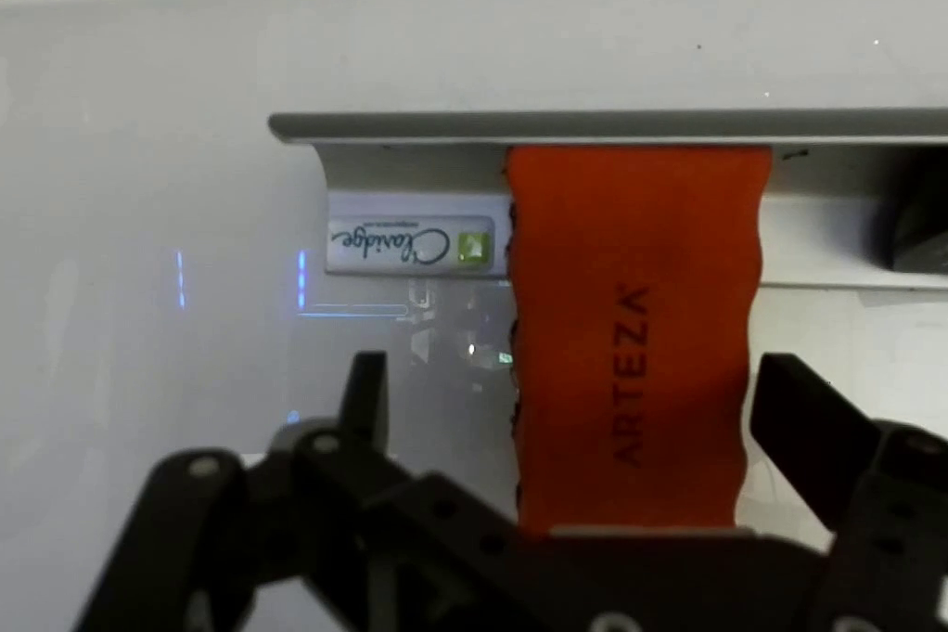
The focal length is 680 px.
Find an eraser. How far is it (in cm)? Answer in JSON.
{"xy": [634, 336], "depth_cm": 15.2}
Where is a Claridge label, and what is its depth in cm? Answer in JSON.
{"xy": [411, 244], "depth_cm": 20.4}
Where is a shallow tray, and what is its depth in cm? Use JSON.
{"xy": [649, 123], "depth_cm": 14.7}
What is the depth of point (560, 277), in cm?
15.2
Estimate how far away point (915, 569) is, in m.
0.080
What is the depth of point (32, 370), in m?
0.237
